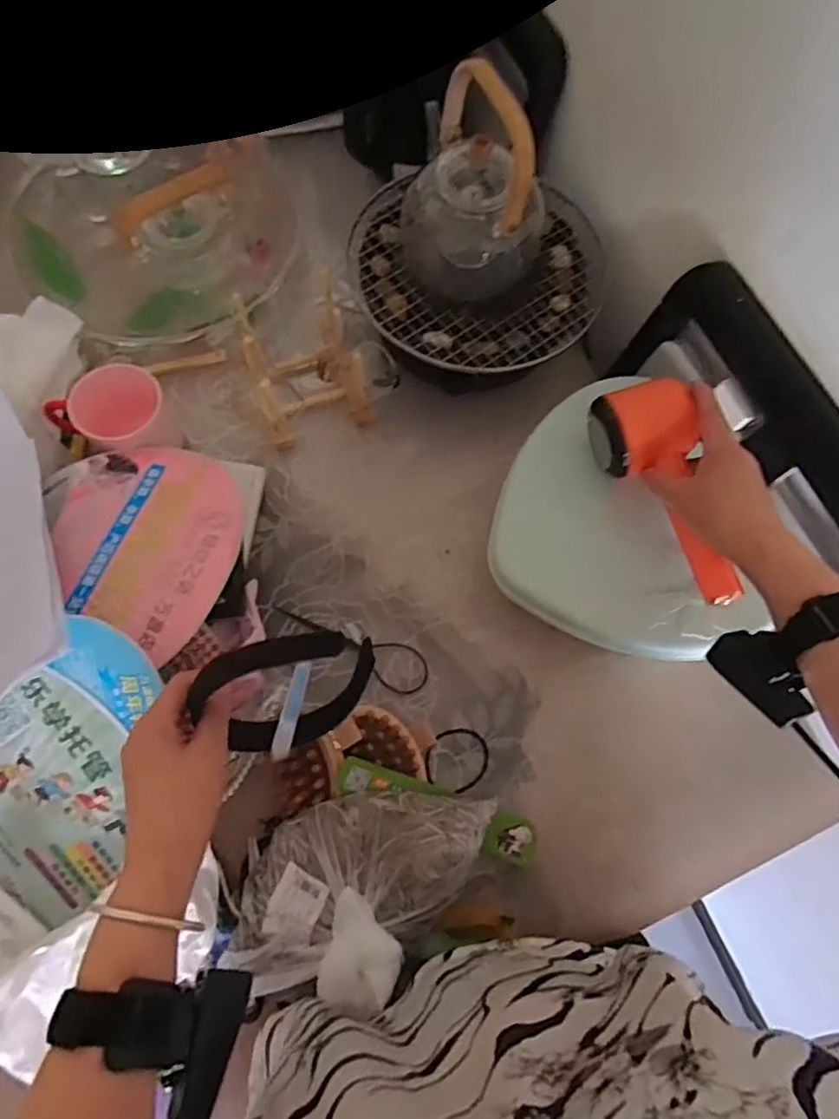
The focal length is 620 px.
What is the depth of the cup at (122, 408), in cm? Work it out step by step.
Endpoints: (43, 413), (167, 402)
Physical size ≈ 12.2 cm
Apparent size = √((167 − 43)² + (413 − 402)²) = 124 px
Depth = focal length × physical size ÷ apparent size = 620 × 12.2 ÷ 124 = 61.0 cm
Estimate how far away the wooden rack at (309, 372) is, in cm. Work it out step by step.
Endpoints: (238, 299), (284, 449)
Physical size ≈ 16.6 cm
Apparent size = √((284 − 238)² + (449 − 299)²) = 157 px
Depth = focal length × physical size ÷ apparent size = 620 × 16.6 ÷ 157 = 65.6 cm
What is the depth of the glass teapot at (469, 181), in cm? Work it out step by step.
Endpoints: (508, 86), (427, 296)
Physical size ≈ 20.8 cm
Apparent size = √((508 − 427)² + (296 − 86)²) = 225 px
Depth = focal length × physical size ÷ apparent size = 620 × 20.8 ÷ 225 = 57.3 cm
